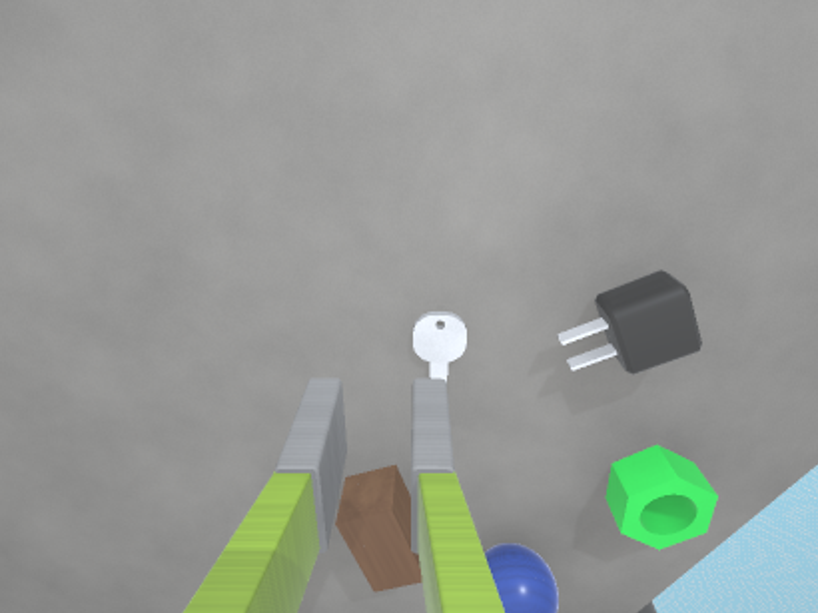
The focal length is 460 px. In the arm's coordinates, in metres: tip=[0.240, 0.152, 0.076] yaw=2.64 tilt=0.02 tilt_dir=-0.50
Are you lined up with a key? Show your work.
Key: at (439, 340)
Where the gripper would land: (397, 299)
Gap right in the image ≈ 0.017 m
Gap up in the image ≈ -0.017 m
Image right, in the arm's axes = (cos(yaw), sin(yaw)) = (cos(2.64), sin(2.64)) = (-0.877, 0.481)
Image up, in the arm's axes = (-sin(yaw), cos(yaw)) = (-0.481, -0.877)
Move = gap right × image right + gap up × image up = 0.017 × (-0.877, 0.481) + (-0.017) × (-0.481, -0.877) = (-0.007, 0.023) m
Goal = tip + move = (0.240, 0.152) + (-0.007, 0.023) = (0.233, 0.175) m
Length of the move = √((-0.007)² + 0.023²) = 0.024 m
Lined up (within 0.02 m)? 0.024 ≥ 0.02, so no
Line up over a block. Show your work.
Block: at (380, 528)
Where the gripper would land: (397, 299)
Gap right in the image ≈ -0.007 m
Gap up in the image ≈ -0.097 m
Image right, in the arm's axes = (cos(yaw), sin(yaw)) = (cos(2.64), sin(2.64)) = (-0.877, 0.481)
Image up, in the arm's axes = (-sin(yaw), cos(yaw)) = (-0.481, -0.877)
Move = gap right × image right + gap up × image up = -0.007 × (-0.877, 0.481) + (-0.097) × (-0.481, -0.877) = (0.053, 0.082) m
Goal = tip + move = (0.240, 0.152) + (0.053, 0.082) = (0.293, 0.234) m
Length of the move = √(0.053² + 0.082²) = 0.098 m
Lined up before the move (within 0.02 m)? 0.098 ≥ 0.02, so no
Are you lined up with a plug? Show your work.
Plug: at (641, 324)
Where the gripper would land: (397, 299)
Gap right in the image ≈ 0.088 m
Gap up in the image ≈ 0.002 m
Image right, in the arm's axes = (cos(yaw), sin(yaw)) = (cos(2.64), sin(2.64)) = (-0.877, 0.481)
Image up, in the arm's axes = (-sin(yaw), cos(yaw)) = (-0.481, -0.877)
Move = gap right × image right + gap up × image up = 0.088 × (-0.877, 0.481) + 0.002 × (-0.481, -0.877) = (-0.078, 0.041) m
Goal = tip + move = (0.240, 0.152) + (-0.078, 0.041) = (0.162, 0.193) m
Length of the move = √((-0.078)² + 0.041²) = 0.088 m
Lined up (within 0.02 m)? 0.088 ≥ 0.02, so no
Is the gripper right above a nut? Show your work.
Nut: at (667, 512)
Where the gripper would land: (397, 299)
Gap right in the image ≈ 0.127 m
Gap up in the image ≈ -0.103 m
Image right, in the arm's axes = (cos(yaw), sin(yaw)) = (cos(2.64), sin(2.64)) = (-0.877, 0.481)
Image up, in the arm's axes = (-sin(yaw), cos(yaw)) = (-0.481, -0.877)
Move = gap right × image right + gap up × image up = 0.127 × (-0.877, 0.481) + (-0.103) × (-0.481, -0.877) = (-0.062, 0.151) m
Goal = tip + move = (0.240, 0.152) + (-0.062, 0.151) = (0.178, 0.303) m
Length of the move = √((-0.062)² + 0.151²) = 0.163 m
Lined up (within 0.02 m)? 0.163 ≥ 0.02, so no
